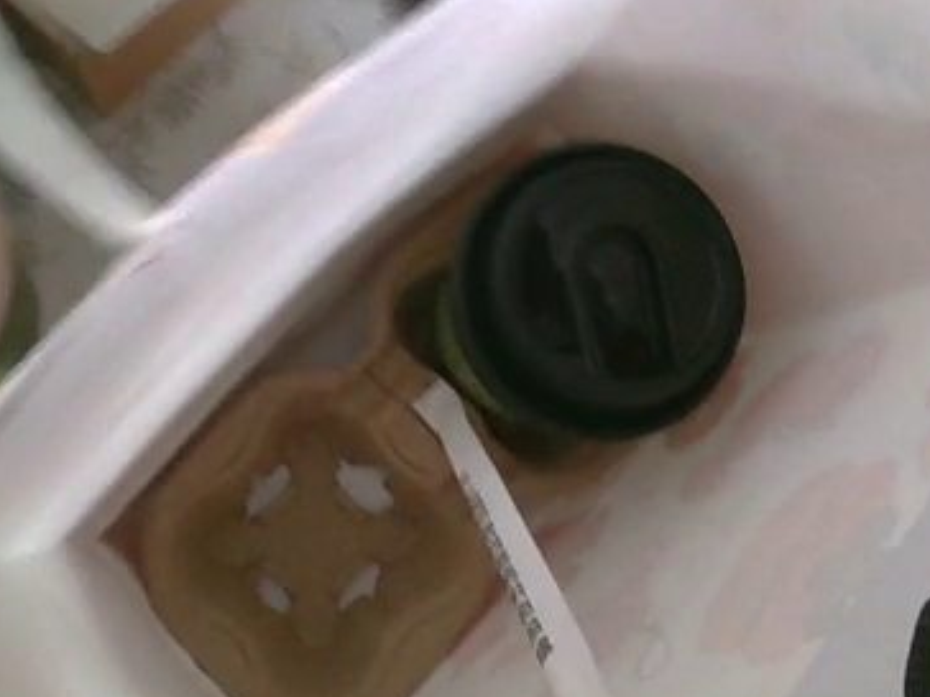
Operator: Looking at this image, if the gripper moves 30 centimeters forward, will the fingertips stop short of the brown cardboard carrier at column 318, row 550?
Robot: No
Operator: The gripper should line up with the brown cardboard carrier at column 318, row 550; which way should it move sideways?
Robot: left
